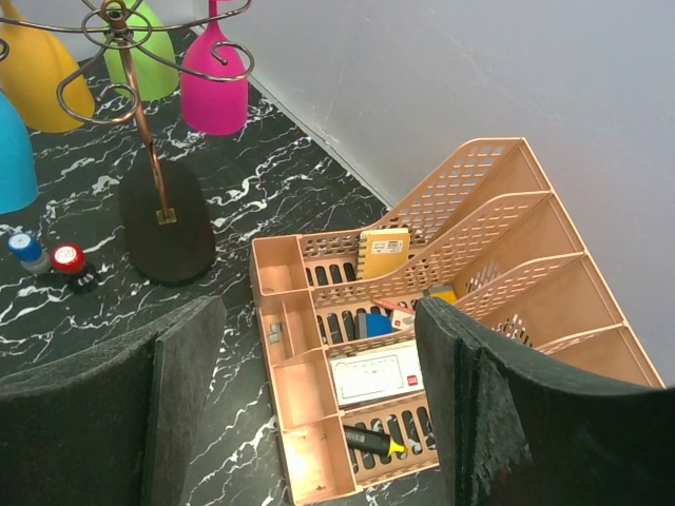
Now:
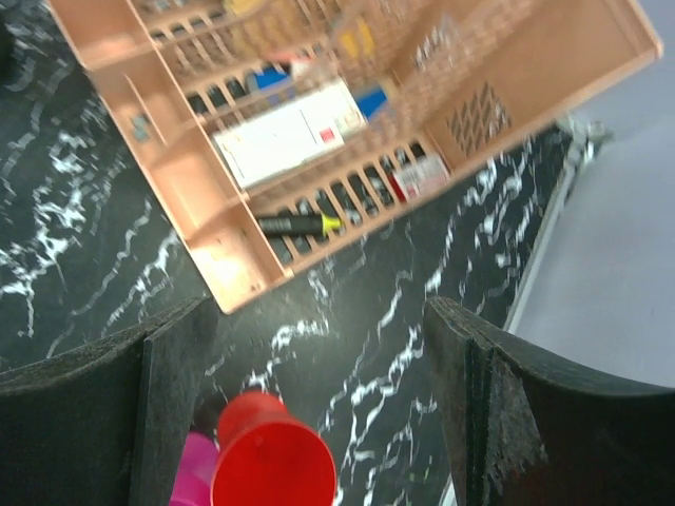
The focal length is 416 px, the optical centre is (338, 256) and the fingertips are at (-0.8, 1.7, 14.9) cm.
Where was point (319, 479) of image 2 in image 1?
out of view
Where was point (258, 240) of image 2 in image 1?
[340, 450]
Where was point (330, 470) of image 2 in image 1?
out of view
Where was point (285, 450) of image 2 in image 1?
out of view
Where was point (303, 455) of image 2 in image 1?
out of view
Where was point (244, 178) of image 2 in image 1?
[343, 397]
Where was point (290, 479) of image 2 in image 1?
out of view
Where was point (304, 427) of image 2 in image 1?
out of view
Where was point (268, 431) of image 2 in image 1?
out of view
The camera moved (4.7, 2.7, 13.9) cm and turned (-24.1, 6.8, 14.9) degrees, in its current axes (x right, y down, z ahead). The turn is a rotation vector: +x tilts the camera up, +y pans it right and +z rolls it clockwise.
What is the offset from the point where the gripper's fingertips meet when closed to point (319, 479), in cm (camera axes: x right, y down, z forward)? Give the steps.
Match in image 1: out of view, so can't triangulate
Depth ~ 29.7 cm
Right of the camera ~ -1.3 cm
Down from the camera ~ 16.1 cm
Offset = (right, down, depth) - fingertips = (-1.3, 16.1, 29.7) - (-0.8, 1.7, 14.9) = (-0.5, 14.4, 14.8) cm
Between the fingers? no
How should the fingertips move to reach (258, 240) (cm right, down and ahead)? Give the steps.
Match in image 1: (340, 450)
Lens distortion: small
With the camera's turn undone = (340, 450) rotated by (24.1, -6.8, -14.9) degrees = (316, 264)
Parallax in x = 316 - 258 = 58 px
Pixels from centre = 316 - 338 = -22 px
Depth = (focal length * move right - pixels from centre * move ahead) / parallax = (416 * 4.7 - (-22) * 13.9) / 58 = (1955.2 - (-305.8)) / 58 = 2261 / 58 = 39.0 cm
Right of the camera = (x - centre x) * depth / focal length = (258 - 338) * 39.0 / 416 = -7.5 cm
Down from the camera = (y - centre y) * depth / focal length = (240 - 256) * 39.0 / 416 = -1.5 cm
Offset = (right, down, depth) - fingertips = (-7.5, -1.5, 39.0) - (-0.8, 1.7, 14.9) = (-6.7, -3.2, 24.1) cm
Between the fingers? no
